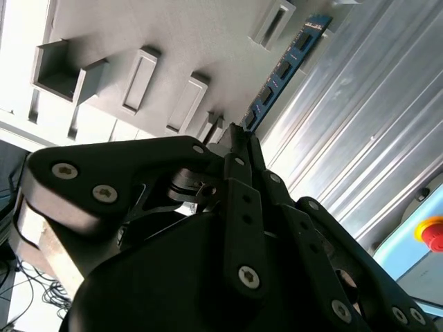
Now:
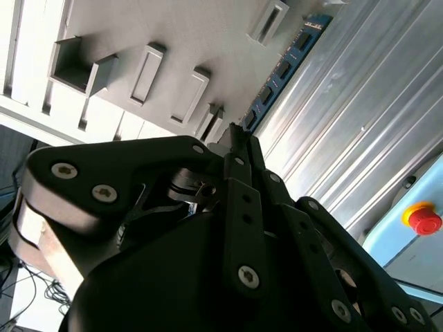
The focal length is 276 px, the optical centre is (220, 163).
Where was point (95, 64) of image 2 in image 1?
[82, 70]
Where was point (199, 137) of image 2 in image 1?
hidden
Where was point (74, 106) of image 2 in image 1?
[62, 114]
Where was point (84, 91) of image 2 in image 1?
[70, 100]
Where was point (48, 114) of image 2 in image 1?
[35, 122]
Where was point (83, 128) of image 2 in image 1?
[73, 137]
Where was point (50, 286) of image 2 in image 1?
[47, 290]
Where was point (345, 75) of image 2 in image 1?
[354, 80]
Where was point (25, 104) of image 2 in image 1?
[11, 111]
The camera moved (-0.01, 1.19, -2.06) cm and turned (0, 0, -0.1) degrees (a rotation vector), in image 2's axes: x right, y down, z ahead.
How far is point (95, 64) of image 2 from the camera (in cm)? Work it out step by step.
Same point in image 1: (82, 70)
Lens distortion: small
With the camera's turn undone = (82, 70) rotated by (0, 0, 0.1) degrees = (82, 70)
Shift in x = 82 - 95 = -13 px
Pixels from centre = 82 - 220 = -138 px
Depth = (focal length * move right - pixels from centre * move ahead) / shift = (276 * (-0.01) - (-138) * (-2.06)) / (-13) = (-2.76 - 284.28) / (-13) = -287.04 / (-13) = 22.1 cm
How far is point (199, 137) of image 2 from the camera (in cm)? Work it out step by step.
Same point in image 1: hidden, so can't triangulate
Depth by eye: about 27.9 cm
